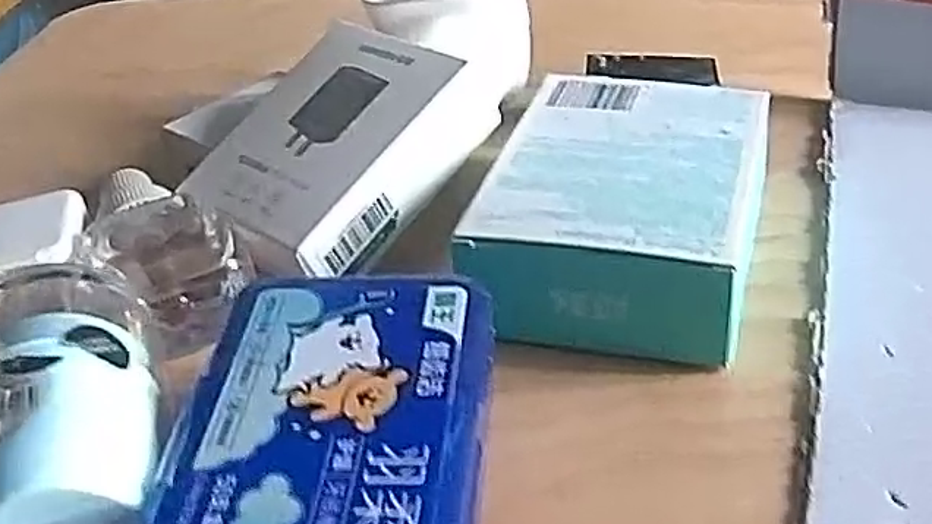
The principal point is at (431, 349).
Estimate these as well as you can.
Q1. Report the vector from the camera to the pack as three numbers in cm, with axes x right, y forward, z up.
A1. [-1.5, 18.9, -2.0]

